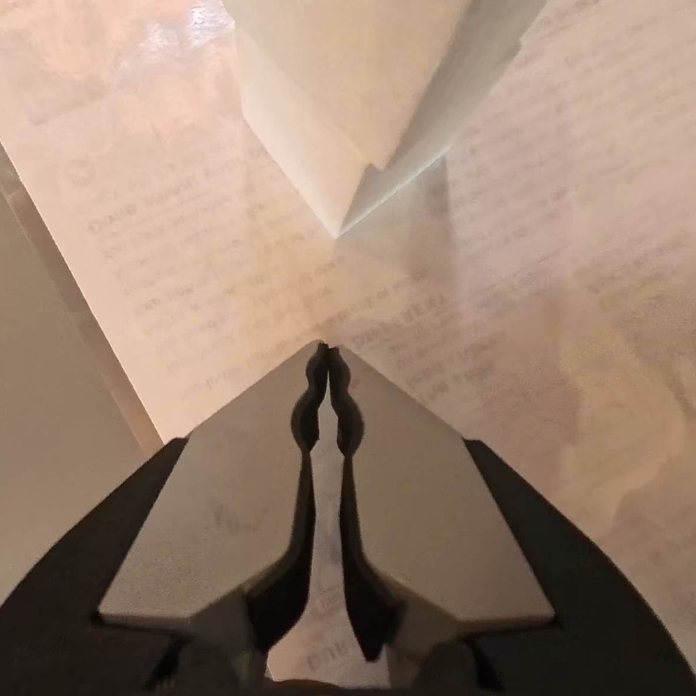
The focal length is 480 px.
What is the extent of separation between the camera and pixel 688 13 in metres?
0.183

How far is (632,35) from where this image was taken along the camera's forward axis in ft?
0.589

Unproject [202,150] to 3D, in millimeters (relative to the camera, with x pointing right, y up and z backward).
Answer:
(-46, 61, -156)

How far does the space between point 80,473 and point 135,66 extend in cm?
12.7

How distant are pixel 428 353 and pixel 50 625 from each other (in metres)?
0.122

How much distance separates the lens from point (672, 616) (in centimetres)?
14.2

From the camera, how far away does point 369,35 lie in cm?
8.3

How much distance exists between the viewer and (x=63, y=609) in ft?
0.197

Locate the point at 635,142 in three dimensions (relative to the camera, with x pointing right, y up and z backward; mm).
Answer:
(97, 67, -173)

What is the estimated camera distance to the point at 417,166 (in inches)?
5.82

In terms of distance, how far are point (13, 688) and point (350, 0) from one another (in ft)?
0.346

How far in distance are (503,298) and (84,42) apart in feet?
0.500

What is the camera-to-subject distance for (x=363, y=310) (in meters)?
0.155

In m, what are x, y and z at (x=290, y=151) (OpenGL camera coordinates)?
(-0.017, 0.055, -0.142)

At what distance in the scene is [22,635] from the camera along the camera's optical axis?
0.057 meters

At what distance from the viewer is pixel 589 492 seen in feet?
0.487
